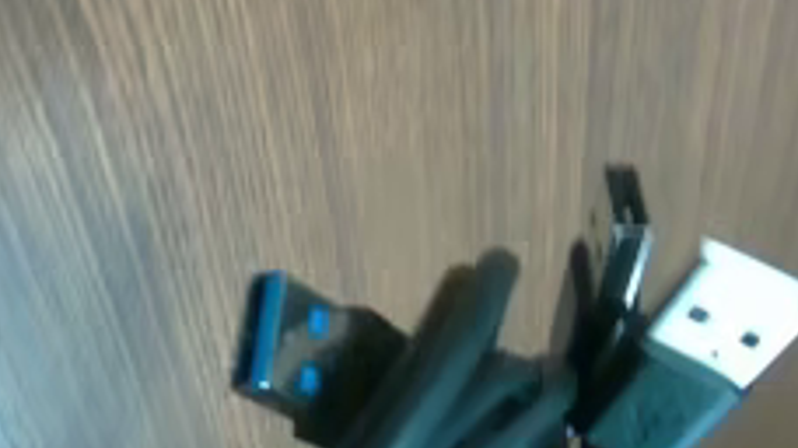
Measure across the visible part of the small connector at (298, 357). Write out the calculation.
True size ~ 1.3 cm
Edge pixels: (265, 404), (334, 307)
Size in the image = sqrt((334 - 265)**2 + (404 - 307)**2) = 119 px
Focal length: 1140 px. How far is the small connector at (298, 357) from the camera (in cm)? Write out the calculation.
Distance from the camera = focal length * true size / size in the image = 1140 * 1.3 / 119 = 12.5 cm
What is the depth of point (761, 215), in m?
0.472
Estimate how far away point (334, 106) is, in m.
0.296
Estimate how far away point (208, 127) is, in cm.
27.6
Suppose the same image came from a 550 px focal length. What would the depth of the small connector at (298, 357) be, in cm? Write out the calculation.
Distance from the camera = focal length * true size / size in the image = 550 * 1.3 / 119 = 6.0 cm
